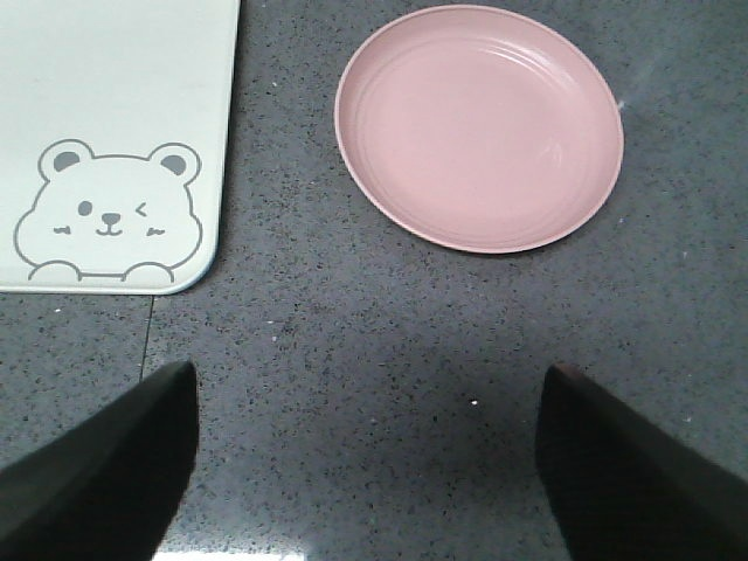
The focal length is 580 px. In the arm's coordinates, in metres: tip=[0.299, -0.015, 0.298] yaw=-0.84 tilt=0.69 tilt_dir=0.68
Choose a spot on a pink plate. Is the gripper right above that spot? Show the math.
Pink plate: at (479, 129)
Spot straight below the gripper: (346, 438)
Gap right in the image ~ 0.091 m
Gap up in the image ~ 0.219 m
Image right, in the arm's axes = (cos(yaw), sin(yaw)) = (cos(-0.84), sin(-0.84)) = (0.667, -0.745)
Image up, in the arm's axes = (-sin(yaw), cos(yaw)) = (0.745, 0.667)
Move = gap right * image right + gap up * image up = 0.091 * (0.667, -0.745) + 0.219 * (0.745, 0.667) = (0.224, 0.078) m
Goal = tip + move = (0.299, -0.015) + (0.224, 0.078) = (0.523, 0.063) m
Length of the move = sqrt(0.224**2 + 0.078**2) = 0.237 m
Lined up (within 0.02 m)? 0.237 >= 0.02, so no
